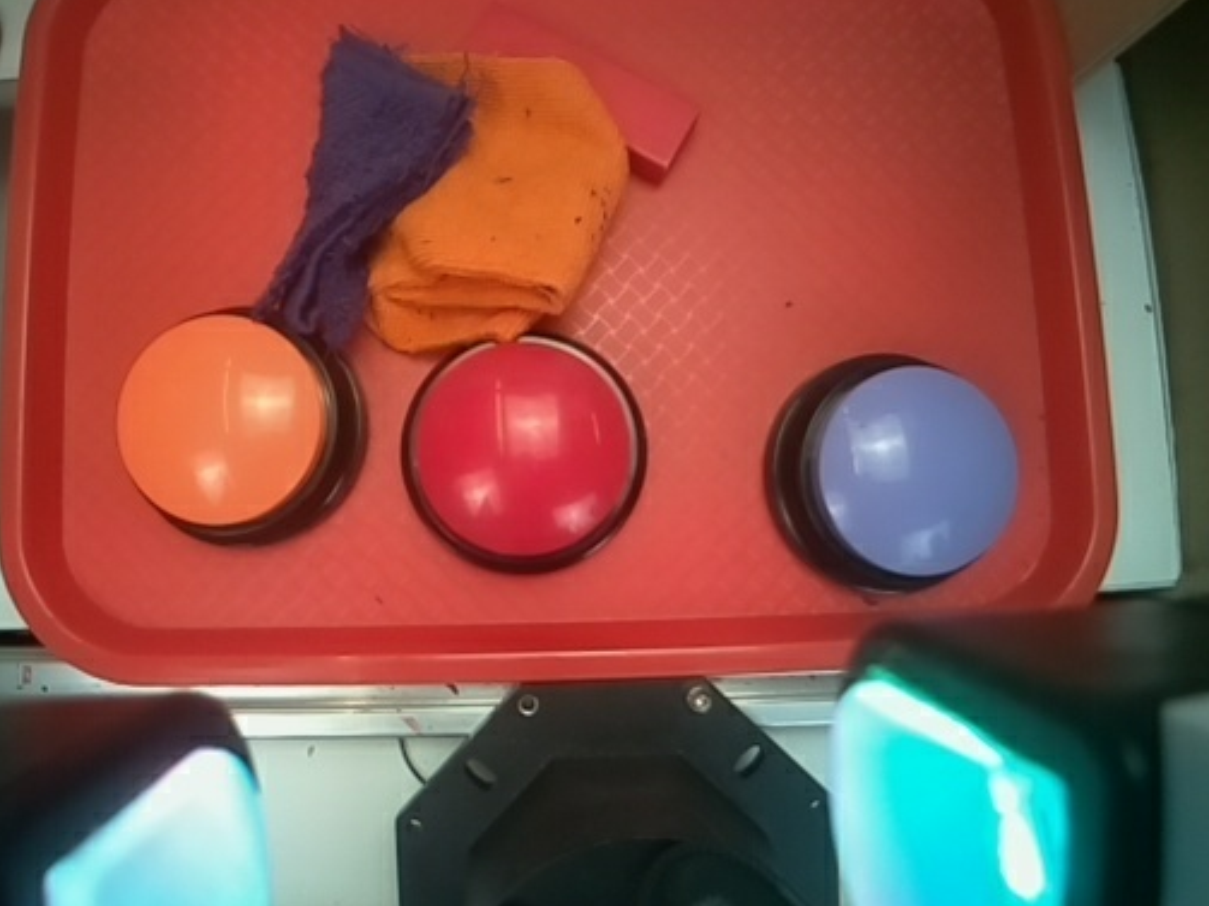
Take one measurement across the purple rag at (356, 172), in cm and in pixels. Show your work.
Physical span ~ 10.3 cm
Endpoints: (273, 323), (415, 66)
Span in the image = sqrt((415 - 273)**2 + (323 - 66)**2) = 294 px
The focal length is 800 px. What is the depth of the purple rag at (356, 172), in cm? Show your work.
Depth = focal length * physical span / span in the image = 800 * 10.3 / 294 = 28.0 cm
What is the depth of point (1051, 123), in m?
0.295
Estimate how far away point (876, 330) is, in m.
0.296
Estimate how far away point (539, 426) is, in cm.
25.6
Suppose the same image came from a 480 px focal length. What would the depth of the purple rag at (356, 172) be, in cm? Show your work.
Depth = focal length * physical span / span in the image = 480 * 10.3 / 294 = 16.8 cm
